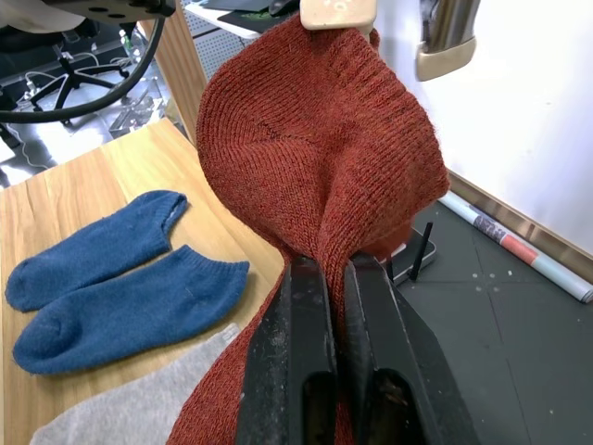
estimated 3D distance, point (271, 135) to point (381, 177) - 1.6 inches.
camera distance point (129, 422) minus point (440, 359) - 6.0 inches.
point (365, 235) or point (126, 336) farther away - Point (126, 336).
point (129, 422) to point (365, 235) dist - 8.2 inches.
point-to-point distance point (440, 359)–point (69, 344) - 11.2 inches.
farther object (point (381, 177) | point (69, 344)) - Point (69, 344).
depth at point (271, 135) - 4.5 inches.
